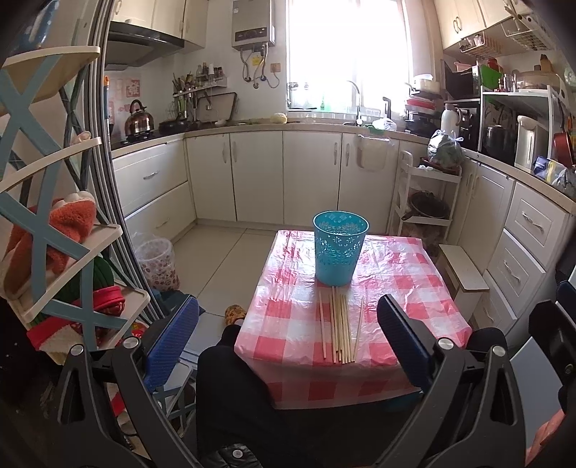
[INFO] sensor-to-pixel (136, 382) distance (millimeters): 46
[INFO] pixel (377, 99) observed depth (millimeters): 1571
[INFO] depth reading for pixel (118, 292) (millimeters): 323
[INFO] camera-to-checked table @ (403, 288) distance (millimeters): 526
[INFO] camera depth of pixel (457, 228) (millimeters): 1046
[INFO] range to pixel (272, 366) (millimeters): 365
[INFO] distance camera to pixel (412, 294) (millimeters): 501
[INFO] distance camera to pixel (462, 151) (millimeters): 883
